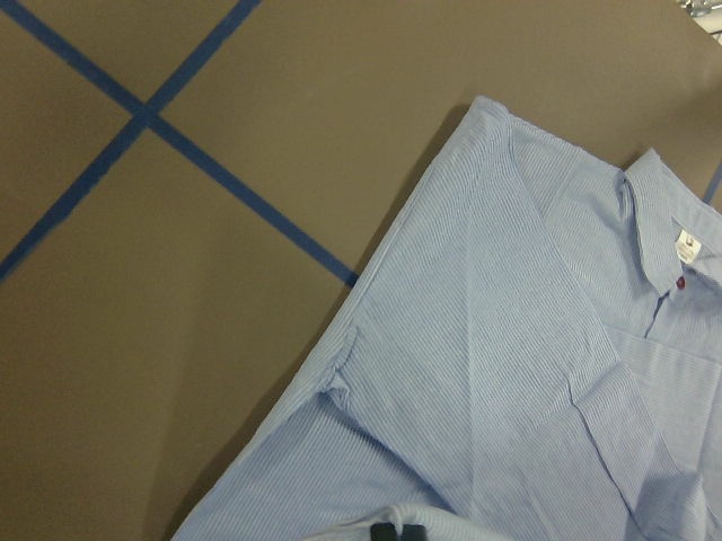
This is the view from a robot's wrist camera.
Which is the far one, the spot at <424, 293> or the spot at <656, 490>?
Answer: spot at <656, 490>
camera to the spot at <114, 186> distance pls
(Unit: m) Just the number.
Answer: 0.30
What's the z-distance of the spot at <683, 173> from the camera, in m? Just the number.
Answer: 0.47
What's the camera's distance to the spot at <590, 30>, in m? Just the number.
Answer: 0.44
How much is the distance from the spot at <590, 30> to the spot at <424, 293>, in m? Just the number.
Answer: 0.28
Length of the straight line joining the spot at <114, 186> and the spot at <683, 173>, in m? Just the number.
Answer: 0.46
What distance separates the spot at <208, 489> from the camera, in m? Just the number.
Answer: 0.31
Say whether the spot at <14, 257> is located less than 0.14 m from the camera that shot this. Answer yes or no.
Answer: no
